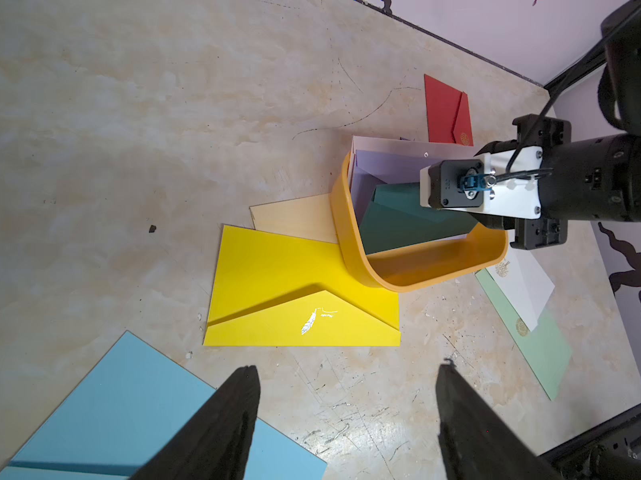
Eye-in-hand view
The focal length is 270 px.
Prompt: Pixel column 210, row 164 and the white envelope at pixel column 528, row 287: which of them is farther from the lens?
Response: white envelope at pixel column 528, row 287

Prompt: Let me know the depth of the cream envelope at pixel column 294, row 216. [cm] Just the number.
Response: 32.3

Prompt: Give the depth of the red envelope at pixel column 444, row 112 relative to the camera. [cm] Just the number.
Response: 47.4

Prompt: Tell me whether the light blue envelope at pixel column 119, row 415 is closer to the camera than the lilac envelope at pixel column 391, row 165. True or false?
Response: true

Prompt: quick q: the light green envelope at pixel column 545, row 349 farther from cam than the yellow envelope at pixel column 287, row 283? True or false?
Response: true

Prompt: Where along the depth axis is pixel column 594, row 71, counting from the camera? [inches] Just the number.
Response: 24.7

